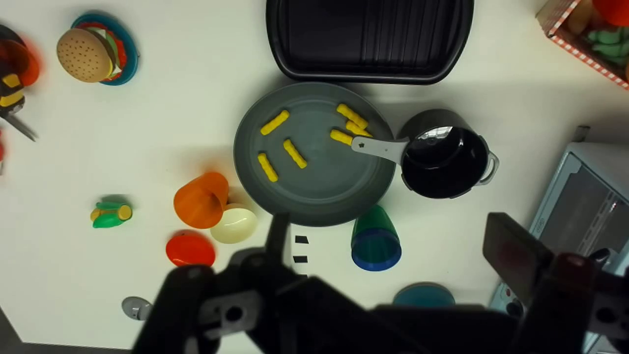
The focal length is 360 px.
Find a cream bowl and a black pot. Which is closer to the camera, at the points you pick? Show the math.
Cream bowl: at (234, 223), depth ~ 64.6 cm
Black pot: at (442, 157), depth ~ 55.8 cm
Comparison: 55.8 < 64.6
Answer: black pot
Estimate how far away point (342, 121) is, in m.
0.546
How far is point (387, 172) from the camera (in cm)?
56.1
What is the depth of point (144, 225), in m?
0.686
